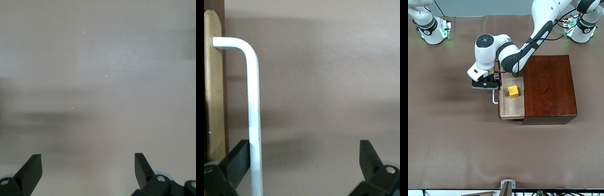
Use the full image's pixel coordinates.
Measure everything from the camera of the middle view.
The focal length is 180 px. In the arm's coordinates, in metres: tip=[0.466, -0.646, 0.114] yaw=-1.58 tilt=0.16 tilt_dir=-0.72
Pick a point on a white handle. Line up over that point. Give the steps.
White handle: pixel (253, 111)
Spot straight below the gripper: (303, 127)
Gap right in the picture ≈ -0.039 m
Gap up in the picture ≈ 0.043 m
Picture right, in the arm's axes = (cos(yaw), sin(yaw)) = (cos(-1.58), sin(-1.58)) = (-0.009, -1.000)
Picture up, in the arm's axes = (-sin(yaw), cos(yaw)) = (1.000, -0.009)
Move = gap right · picture right + gap up · picture up = -0.039 · (-0.009, -1.000) + 0.043 · (1.000, -0.009) = (0.043, 0.039) m
New position = tip + move = (0.466, -0.646) + (0.043, 0.039) = (0.509, -0.607) m
Distance to move = √(0.043² + 0.039²) = 0.058 m
Lined up before the move (within 0.02 m)? 0.058 ≥ 0.02, so no
